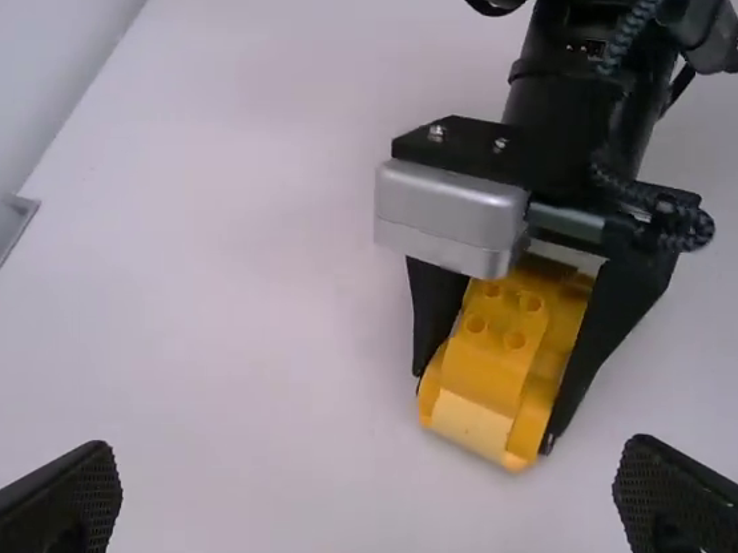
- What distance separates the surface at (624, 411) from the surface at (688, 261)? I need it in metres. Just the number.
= 0.082
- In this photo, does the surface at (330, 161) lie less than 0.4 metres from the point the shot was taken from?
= yes
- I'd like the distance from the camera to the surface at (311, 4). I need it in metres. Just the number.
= 0.412
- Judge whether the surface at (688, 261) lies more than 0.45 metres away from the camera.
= no
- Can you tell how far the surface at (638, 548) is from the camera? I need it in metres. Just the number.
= 0.088
